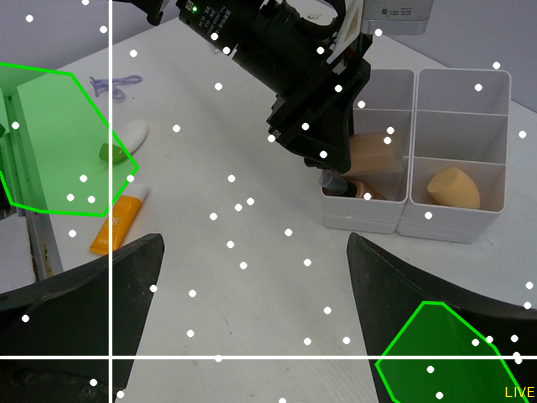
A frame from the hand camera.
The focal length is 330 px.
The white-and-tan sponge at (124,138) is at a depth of 55.2 centimeters.
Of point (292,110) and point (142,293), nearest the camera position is point (142,293).
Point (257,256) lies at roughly 41.7 centimeters from the camera.
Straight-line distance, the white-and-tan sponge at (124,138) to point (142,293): 49.0 centimeters.
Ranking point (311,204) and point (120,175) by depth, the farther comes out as point (120,175).
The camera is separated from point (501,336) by 5.3 centimeters.
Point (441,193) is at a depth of 34.0 centimeters.
